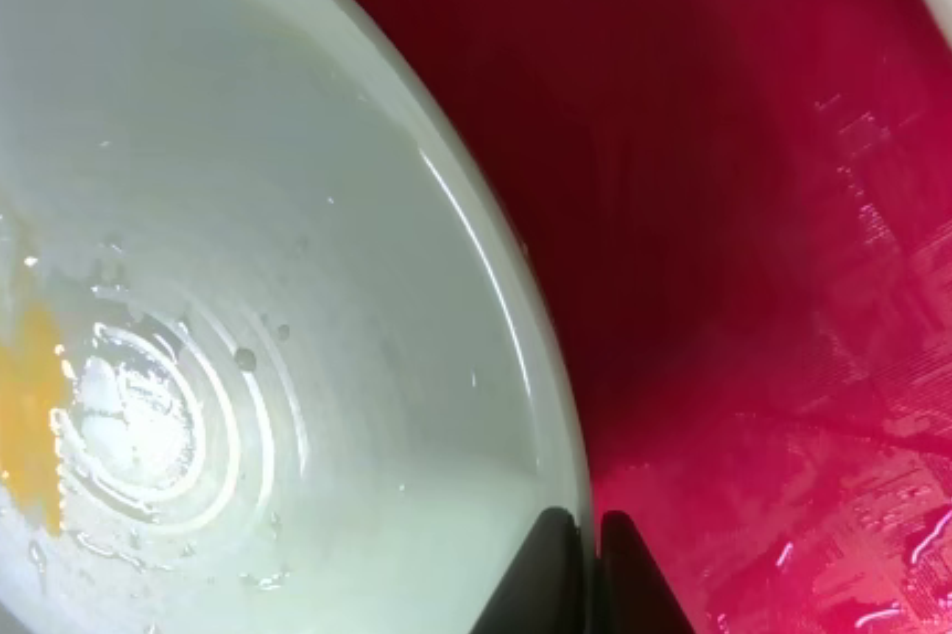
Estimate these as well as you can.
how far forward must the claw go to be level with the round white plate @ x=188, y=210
4cm
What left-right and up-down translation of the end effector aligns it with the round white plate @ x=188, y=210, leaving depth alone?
Left: 7cm / up: 3cm
